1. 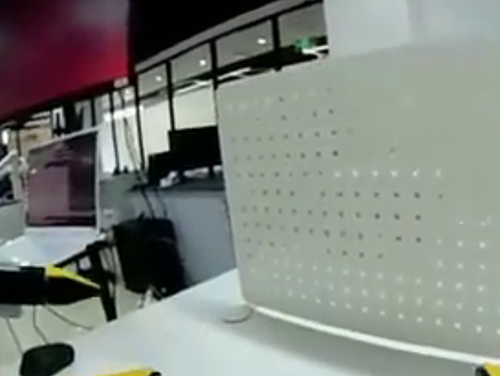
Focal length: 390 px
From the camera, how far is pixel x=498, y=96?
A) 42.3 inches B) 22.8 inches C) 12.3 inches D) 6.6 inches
C
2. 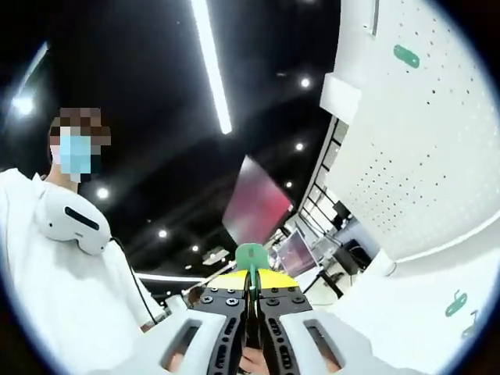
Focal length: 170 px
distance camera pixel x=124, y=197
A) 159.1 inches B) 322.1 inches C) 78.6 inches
C
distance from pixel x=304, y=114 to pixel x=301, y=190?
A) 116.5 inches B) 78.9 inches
A
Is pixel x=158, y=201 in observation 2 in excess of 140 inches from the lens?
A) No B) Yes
A
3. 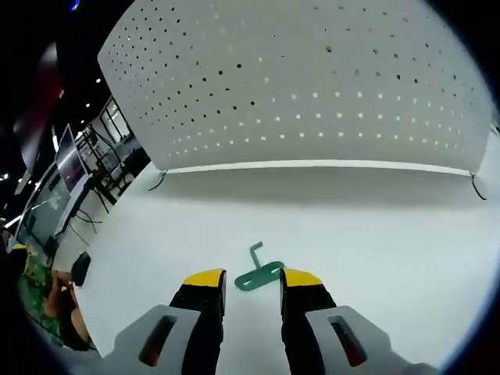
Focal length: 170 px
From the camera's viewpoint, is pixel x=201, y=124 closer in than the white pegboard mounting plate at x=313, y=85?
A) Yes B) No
B
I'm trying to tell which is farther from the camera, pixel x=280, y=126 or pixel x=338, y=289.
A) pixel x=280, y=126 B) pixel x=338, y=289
A
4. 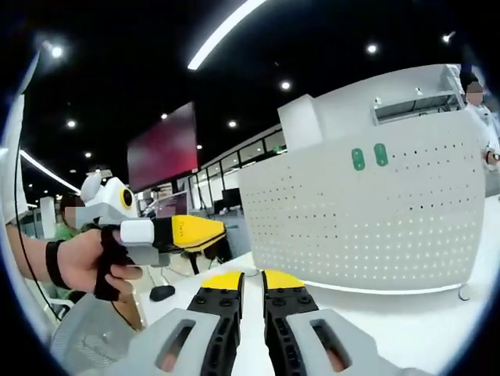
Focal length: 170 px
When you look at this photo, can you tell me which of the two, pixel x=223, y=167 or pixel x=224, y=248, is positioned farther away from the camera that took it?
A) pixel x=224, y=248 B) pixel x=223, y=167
B
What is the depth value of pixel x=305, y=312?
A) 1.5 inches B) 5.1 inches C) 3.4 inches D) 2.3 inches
D
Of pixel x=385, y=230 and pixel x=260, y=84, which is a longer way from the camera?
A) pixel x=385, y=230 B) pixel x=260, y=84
B
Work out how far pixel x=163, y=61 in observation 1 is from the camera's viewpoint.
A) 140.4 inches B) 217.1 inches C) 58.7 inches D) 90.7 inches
B
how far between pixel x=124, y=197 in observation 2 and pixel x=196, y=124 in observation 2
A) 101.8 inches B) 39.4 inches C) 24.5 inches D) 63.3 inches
D
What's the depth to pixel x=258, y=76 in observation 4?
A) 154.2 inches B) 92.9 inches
B
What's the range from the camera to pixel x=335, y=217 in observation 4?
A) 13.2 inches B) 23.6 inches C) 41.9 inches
A
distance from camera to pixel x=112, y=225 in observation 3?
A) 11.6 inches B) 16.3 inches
A
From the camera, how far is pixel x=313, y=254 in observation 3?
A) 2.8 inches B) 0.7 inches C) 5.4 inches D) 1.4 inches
C
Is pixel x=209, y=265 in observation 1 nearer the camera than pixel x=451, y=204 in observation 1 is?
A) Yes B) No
B
